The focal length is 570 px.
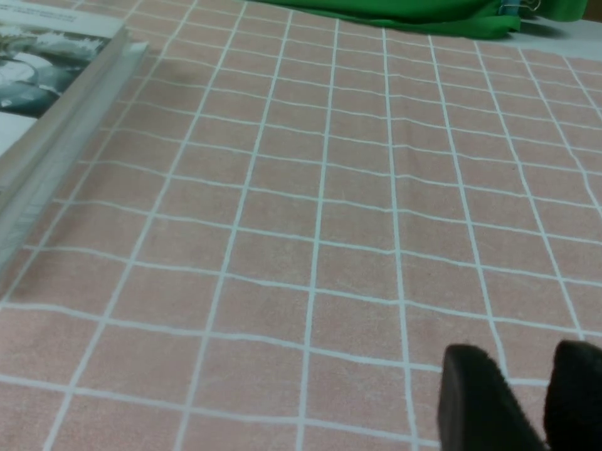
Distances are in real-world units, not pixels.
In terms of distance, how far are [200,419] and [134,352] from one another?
0.159ft

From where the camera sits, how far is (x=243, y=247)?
0.34 m

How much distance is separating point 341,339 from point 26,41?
315 millimetres

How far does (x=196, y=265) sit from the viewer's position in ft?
1.05

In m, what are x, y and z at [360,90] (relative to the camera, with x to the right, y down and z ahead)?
(0.055, -0.123, 0.520)

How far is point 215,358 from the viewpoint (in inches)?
10.77

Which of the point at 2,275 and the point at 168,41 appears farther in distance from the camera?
the point at 168,41

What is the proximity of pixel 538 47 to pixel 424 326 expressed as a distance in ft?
1.61

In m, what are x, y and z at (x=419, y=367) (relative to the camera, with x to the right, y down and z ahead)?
(0.059, 0.071, 0.283)

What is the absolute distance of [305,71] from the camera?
0.54 m

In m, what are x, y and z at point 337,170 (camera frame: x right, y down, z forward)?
(0.026, -0.040, 0.415)

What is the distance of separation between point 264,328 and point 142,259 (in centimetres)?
8.3

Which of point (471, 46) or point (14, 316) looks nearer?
point (14, 316)

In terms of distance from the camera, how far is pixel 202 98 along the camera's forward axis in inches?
18.57

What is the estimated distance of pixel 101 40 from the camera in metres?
0.43

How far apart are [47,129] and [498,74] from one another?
0.44 m

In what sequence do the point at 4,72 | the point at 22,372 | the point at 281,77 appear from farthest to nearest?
the point at 281,77
the point at 4,72
the point at 22,372

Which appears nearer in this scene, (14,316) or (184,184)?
(14,316)

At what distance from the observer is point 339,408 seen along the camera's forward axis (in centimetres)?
25.9

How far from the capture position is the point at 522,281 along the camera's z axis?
34.3cm

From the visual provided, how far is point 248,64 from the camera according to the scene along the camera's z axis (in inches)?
20.96

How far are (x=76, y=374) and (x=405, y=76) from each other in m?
0.42

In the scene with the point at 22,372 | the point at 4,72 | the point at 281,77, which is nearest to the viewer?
the point at 22,372
